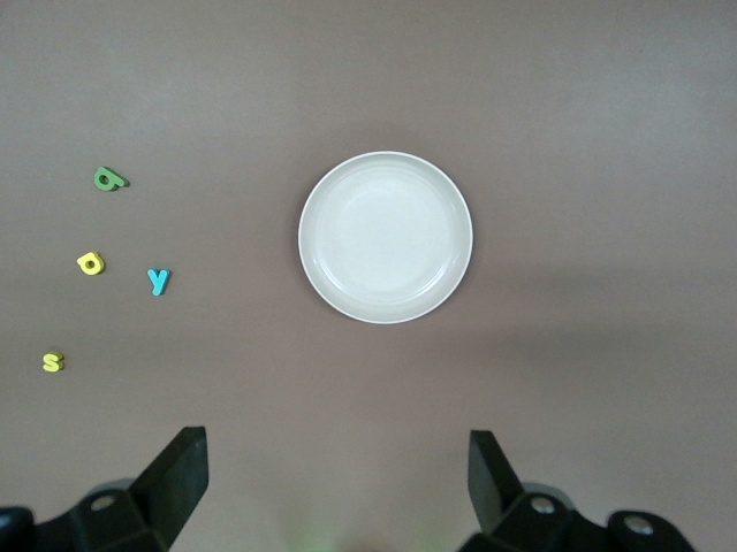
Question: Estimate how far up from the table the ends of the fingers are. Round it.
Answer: I'd estimate 38 centimetres.

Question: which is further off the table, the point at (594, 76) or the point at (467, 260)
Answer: The point at (467, 260) is higher.

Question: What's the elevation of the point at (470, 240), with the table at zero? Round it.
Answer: Its height is 3 centimetres.

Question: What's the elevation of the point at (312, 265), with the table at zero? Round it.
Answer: It's 2 centimetres up.

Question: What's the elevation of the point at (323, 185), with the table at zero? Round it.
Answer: It's 2 centimetres up.

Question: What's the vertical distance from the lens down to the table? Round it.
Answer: The camera is at 53 centimetres.

